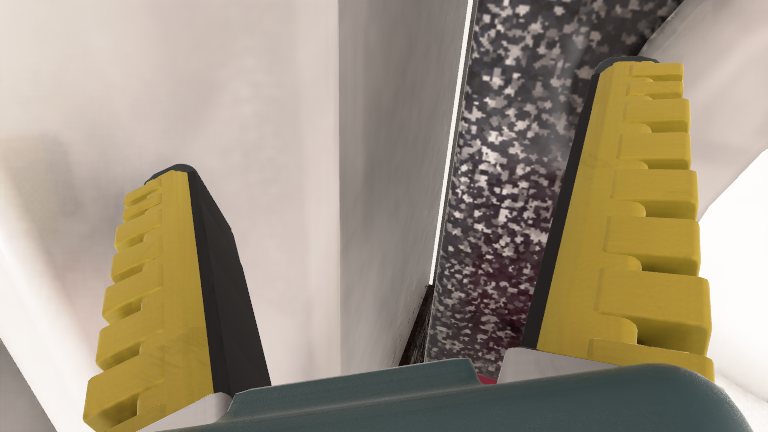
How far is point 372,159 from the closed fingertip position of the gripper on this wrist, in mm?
492

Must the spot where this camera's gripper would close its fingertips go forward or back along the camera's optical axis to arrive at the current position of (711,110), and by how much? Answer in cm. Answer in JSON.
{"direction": "forward", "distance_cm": 3.9}

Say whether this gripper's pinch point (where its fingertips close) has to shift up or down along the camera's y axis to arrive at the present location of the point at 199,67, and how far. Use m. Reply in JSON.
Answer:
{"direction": "up", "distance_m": 0.037}

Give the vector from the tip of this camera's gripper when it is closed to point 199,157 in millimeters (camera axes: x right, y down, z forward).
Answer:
(-72, -6, 47)

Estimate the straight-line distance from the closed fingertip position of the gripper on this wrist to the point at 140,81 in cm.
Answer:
8.1

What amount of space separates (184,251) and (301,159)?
6.88 inches

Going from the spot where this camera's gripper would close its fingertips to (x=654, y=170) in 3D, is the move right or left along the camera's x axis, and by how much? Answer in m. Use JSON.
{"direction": "right", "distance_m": 0.044}

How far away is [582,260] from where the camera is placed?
7.3 cm

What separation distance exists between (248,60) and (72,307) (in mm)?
114

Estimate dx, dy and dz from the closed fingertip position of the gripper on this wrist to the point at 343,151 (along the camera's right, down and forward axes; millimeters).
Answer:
(-44, -52, 378)

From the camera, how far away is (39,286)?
13.4 cm

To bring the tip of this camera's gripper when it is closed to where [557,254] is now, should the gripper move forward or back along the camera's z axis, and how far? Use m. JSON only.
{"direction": "back", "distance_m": 0.062}

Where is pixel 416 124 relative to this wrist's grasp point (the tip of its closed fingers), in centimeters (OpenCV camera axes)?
(5.3, -13.9, 69.8)

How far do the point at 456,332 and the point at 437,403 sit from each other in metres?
0.415

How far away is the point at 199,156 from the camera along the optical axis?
186 mm

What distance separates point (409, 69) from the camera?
2.321ft

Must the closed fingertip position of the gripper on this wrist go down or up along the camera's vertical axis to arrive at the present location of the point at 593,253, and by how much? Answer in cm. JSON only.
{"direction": "down", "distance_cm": 2.2}

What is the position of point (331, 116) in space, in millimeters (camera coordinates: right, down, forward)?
(-32, -61, 303)

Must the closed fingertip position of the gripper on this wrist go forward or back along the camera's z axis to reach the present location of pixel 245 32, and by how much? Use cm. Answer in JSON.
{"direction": "forward", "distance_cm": 5.7}

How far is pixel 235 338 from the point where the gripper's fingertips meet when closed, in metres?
0.068
